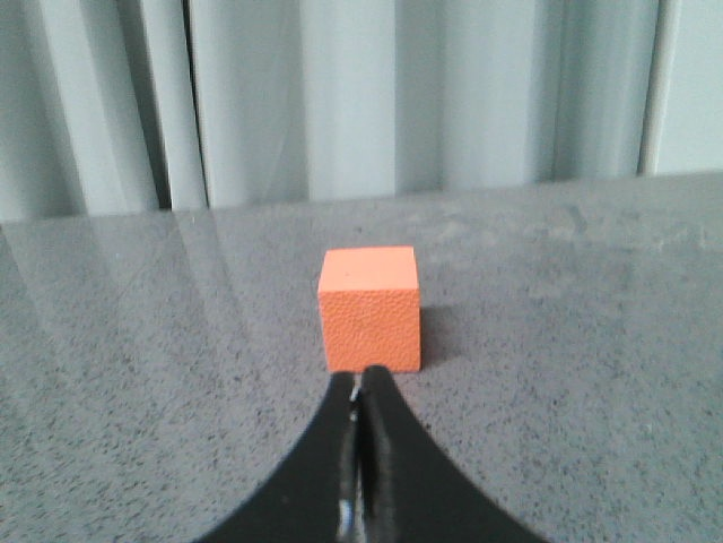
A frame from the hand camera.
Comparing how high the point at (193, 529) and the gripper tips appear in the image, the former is lower.
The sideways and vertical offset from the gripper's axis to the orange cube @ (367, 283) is 0.001 m to the right and 0.059 m down.
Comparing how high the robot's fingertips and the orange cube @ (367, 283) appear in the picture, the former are lower.
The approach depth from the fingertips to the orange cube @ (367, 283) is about 0.206 m.
